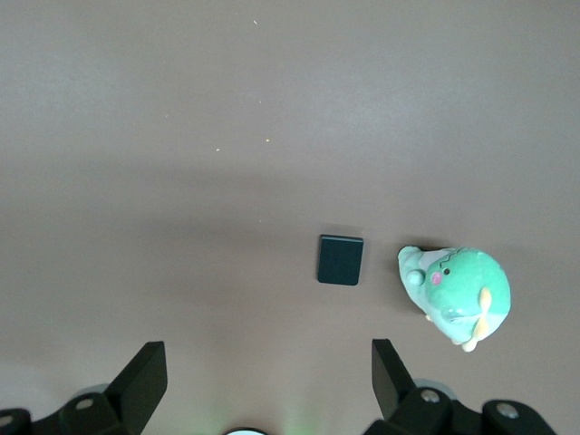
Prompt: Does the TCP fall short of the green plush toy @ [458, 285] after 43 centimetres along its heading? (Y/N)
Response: N

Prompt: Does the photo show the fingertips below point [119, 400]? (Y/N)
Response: N

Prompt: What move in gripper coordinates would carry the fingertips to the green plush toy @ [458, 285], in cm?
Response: 21.9 centimetres right, then 5.3 centimetres down, then 26.3 centimetres forward

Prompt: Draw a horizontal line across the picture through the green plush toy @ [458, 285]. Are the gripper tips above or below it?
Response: below

